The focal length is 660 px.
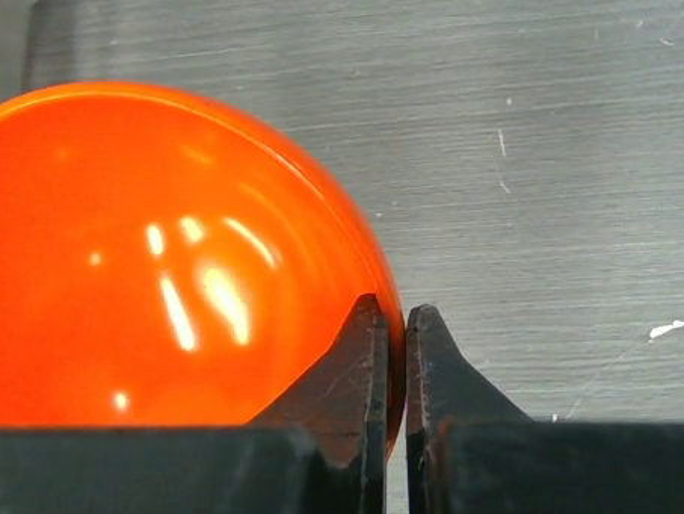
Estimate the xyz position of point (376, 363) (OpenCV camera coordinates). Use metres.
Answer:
(0.006, 0.017, 0.104)

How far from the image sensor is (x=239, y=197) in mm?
157

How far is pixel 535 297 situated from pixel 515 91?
0.404 ft

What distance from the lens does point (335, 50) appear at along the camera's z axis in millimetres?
395

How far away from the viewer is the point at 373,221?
1.314ft

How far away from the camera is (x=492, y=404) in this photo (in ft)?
0.281

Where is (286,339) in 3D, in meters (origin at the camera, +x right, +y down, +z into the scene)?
(-0.013, 0.020, 0.164)

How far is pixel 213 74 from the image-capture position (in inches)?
16.21

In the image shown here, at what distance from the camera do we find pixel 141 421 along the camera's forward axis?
17.3 centimetres

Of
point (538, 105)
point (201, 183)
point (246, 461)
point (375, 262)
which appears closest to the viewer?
point (246, 461)

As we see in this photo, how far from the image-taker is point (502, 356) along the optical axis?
1.286ft

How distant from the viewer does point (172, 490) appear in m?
0.033

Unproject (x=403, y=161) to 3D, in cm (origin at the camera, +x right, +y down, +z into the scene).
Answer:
(3.8, -5.8, 39.3)

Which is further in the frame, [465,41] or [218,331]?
[465,41]

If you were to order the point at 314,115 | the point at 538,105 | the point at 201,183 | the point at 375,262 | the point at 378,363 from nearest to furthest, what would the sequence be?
the point at 378,363, the point at 375,262, the point at 201,183, the point at 538,105, the point at 314,115

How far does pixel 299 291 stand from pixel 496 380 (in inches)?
10.46

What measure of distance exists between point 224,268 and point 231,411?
3.6 centimetres

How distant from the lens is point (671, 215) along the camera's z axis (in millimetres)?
364

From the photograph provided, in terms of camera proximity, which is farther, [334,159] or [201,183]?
[334,159]

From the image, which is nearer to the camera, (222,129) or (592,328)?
(222,129)

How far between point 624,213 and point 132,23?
32.4cm

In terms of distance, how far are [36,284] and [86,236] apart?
0.017 meters

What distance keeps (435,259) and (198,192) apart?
253 millimetres
